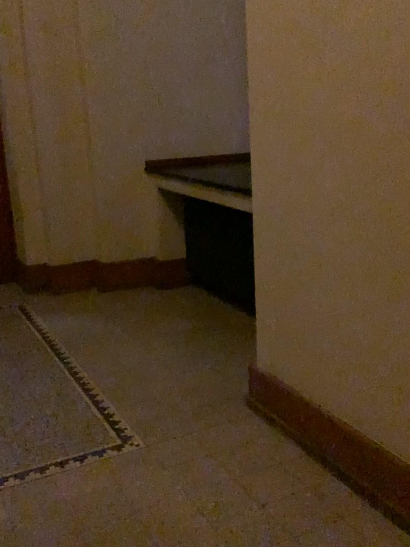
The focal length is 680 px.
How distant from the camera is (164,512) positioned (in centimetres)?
241

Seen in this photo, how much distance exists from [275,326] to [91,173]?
8.37 feet

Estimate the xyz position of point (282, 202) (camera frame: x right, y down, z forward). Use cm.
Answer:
(31, -28, 269)

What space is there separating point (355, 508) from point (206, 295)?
256 centimetres

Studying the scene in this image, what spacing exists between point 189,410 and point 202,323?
1.18m

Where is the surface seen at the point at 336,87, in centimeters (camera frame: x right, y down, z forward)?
(44, -62, 226)

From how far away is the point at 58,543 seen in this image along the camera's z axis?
226 cm

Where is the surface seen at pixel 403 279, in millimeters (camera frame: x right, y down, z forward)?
(619, 18, 2114)

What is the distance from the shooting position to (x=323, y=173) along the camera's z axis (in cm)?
240

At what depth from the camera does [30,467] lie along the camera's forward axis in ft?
8.97

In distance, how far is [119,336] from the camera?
13.6 ft

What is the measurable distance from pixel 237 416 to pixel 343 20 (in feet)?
5.74

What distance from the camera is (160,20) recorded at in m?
4.82

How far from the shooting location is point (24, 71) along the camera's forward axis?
4739mm

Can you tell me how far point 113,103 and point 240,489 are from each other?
3.21m

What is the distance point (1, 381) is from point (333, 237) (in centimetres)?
202

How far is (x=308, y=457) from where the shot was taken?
2693mm

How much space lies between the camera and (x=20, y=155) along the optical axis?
491cm
